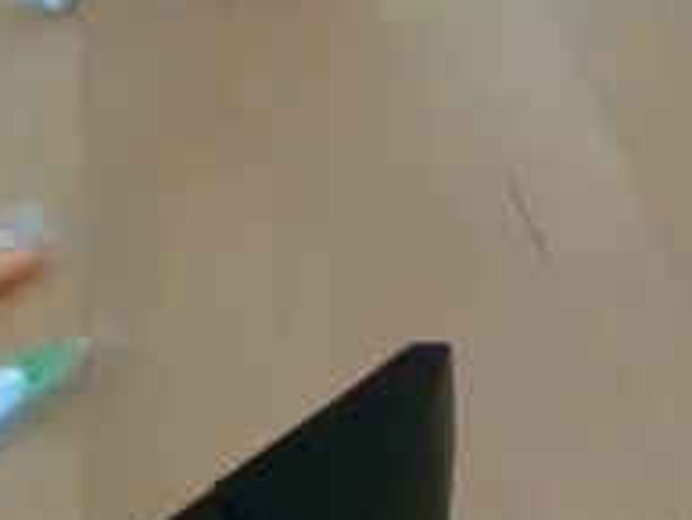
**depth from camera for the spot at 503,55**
33 centimetres

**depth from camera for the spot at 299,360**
28 centimetres

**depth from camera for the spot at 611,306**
26 centimetres

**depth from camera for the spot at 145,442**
27 centimetres

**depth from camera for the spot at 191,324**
29 centimetres

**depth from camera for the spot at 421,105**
32 centimetres

